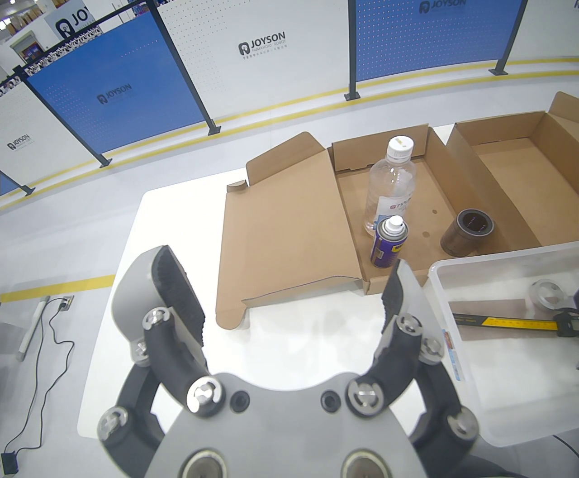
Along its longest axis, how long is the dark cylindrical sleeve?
I'd say 8.3cm.
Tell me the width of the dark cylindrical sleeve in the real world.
I'd estimate 5.4cm.
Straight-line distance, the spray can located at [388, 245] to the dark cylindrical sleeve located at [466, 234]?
~11.8cm
